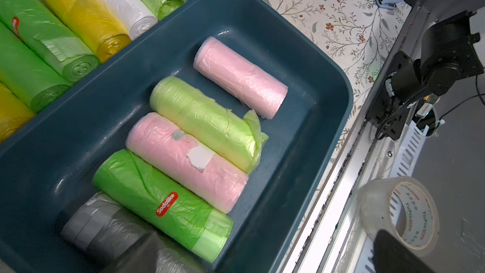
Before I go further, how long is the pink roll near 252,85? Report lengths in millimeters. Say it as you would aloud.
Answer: one hundred thirty millimetres
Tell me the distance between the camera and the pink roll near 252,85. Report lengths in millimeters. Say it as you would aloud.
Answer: two hundred ninety-five millimetres
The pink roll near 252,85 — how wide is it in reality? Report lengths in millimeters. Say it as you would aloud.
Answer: fifty millimetres
